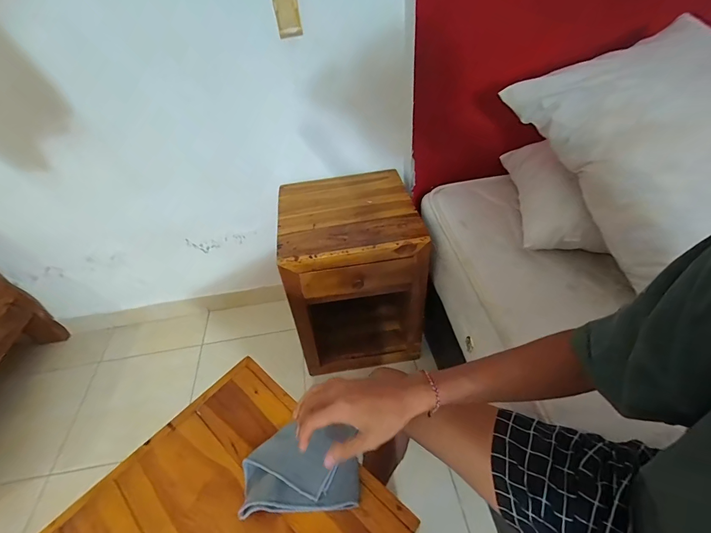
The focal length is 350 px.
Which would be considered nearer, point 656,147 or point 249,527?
point 249,527

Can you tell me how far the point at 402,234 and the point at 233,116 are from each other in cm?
67.9

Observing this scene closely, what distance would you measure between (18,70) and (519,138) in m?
1.391

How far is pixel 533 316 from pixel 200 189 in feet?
3.683

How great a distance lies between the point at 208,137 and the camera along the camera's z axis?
1.156 meters

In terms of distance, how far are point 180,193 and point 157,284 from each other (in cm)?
42.4

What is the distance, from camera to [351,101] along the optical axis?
111.5cm

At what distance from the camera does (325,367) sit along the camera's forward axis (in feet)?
3.986

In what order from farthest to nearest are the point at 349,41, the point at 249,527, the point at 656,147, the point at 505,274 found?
the point at 349,41
the point at 505,274
the point at 656,147
the point at 249,527

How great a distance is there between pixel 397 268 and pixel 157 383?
41.59 inches

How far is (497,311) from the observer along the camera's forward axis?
2.399 ft

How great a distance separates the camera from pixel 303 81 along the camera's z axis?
40.18 inches

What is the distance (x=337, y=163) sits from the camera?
47.20 inches

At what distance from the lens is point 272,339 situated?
1.433m

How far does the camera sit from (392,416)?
16.25 inches

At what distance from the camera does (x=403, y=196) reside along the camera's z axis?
106.6cm

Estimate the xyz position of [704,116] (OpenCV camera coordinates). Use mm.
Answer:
(582, -251, 578)

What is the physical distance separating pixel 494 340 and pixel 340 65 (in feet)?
3.139

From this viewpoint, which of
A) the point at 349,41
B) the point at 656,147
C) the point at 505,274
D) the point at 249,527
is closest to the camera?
the point at 249,527

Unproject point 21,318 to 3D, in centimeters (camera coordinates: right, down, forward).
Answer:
(-125.6, 19.6, 130.3)

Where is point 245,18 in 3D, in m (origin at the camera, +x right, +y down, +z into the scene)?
(-0.294, -0.664, 0.928)

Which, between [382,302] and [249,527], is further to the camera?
[382,302]

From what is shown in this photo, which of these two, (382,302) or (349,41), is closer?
(349,41)
